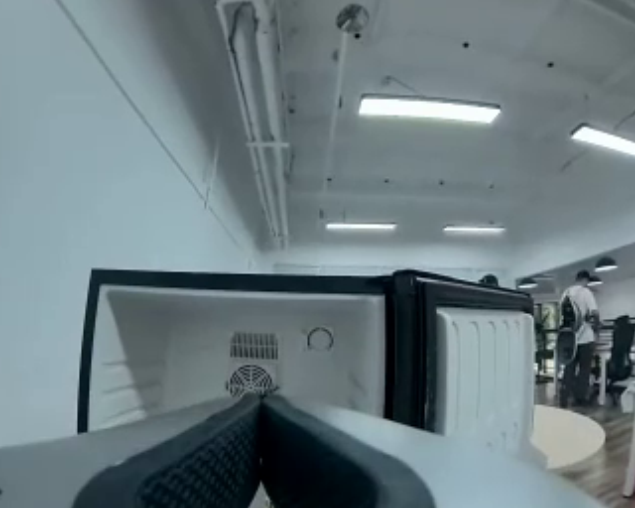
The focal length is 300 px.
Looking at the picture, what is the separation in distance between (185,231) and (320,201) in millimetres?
4195

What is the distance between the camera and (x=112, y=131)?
1018 mm

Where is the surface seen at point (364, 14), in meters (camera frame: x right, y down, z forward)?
(0.320, -1.363, 1.463)

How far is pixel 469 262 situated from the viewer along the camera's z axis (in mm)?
5923

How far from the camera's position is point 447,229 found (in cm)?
591.5

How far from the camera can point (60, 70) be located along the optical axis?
2.169ft

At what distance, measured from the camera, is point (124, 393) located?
0.389 m

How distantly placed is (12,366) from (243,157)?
3794mm

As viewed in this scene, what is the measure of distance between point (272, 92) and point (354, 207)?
4.067 metres

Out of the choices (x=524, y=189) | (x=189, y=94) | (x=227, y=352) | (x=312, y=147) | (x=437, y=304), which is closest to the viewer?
(x=437, y=304)

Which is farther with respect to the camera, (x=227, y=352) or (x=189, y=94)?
(x=189, y=94)

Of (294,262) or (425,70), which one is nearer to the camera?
(425,70)

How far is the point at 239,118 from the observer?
3423mm

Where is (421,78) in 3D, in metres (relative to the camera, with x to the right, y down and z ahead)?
(1.185, -1.875, 2.963)

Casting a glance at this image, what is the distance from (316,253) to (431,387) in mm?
5651

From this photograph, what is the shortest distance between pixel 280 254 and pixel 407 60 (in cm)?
413.1

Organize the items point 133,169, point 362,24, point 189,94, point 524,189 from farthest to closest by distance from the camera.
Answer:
point 524,189, point 189,94, point 362,24, point 133,169

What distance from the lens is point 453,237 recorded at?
593.3cm

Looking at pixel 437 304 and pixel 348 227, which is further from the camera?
pixel 348 227

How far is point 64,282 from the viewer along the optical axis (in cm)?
78.4

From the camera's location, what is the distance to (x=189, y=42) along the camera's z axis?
5.807ft

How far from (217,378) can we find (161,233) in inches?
52.18

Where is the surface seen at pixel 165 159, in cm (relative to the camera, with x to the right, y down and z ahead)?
(-89.0, -56.9, 157.6)
